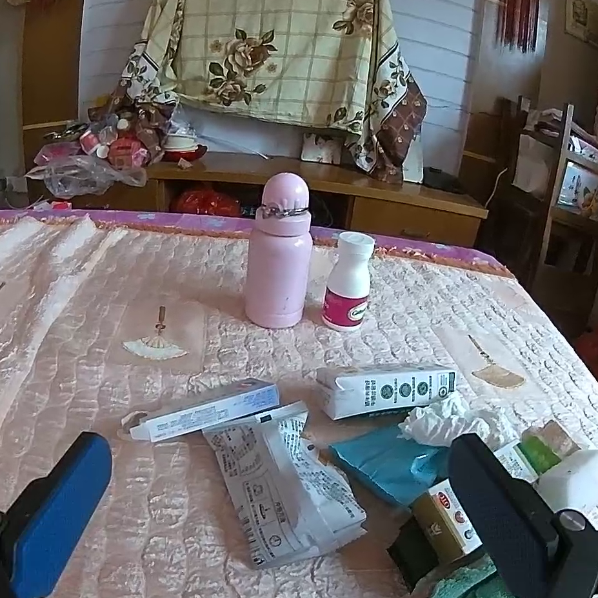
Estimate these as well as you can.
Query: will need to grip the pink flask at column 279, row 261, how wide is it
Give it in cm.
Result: approximately 6.7 cm
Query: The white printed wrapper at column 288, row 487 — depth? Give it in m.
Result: approximately 0.235 m
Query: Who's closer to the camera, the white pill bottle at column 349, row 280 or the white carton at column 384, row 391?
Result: the white carton
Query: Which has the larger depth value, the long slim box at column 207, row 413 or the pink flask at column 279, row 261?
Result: the pink flask
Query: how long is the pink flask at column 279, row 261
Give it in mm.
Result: approximately 172 mm
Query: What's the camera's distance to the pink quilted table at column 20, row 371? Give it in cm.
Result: approximately 33.8 cm
